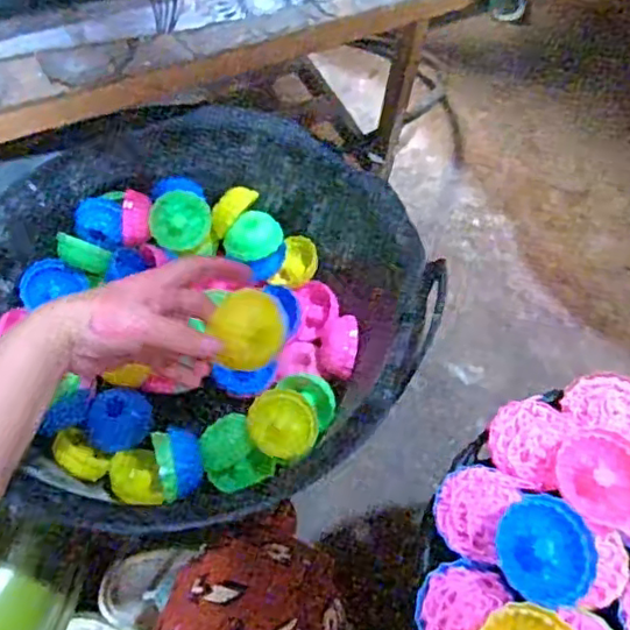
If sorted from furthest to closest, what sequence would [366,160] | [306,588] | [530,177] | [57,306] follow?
[530,177] > [366,160] > [306,588] > [57,306]

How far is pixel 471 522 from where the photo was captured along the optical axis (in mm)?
452

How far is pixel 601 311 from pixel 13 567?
852mm

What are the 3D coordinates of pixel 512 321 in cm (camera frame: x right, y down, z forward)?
(29.3, 0.8, 103.1)

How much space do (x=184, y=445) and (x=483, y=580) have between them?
0.917 feet

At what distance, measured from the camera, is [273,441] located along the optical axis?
61.1 cm

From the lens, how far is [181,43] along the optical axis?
609 mm

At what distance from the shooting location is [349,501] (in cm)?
88.1

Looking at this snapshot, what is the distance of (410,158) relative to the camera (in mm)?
1137

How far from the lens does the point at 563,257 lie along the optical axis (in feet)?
3.622

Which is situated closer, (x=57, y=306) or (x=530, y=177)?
(x=57, y=306)

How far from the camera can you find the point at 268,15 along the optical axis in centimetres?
64.6

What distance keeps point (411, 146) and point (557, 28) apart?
0.464m

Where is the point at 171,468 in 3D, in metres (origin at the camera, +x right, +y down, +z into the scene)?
(-0.123, 0.129, 0.589)

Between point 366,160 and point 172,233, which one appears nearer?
point 172,233

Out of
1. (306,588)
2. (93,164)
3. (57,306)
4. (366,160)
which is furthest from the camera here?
(366,160)

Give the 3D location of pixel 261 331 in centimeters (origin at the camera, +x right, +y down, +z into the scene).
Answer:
(-3.8, 1.0, 47.5)

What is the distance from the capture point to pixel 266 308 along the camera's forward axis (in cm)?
48.1

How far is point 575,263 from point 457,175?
248mm

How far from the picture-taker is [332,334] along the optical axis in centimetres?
69.4

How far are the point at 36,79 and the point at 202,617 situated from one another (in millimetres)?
461

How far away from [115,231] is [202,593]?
0.345m

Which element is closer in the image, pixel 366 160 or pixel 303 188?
pixel 303 188
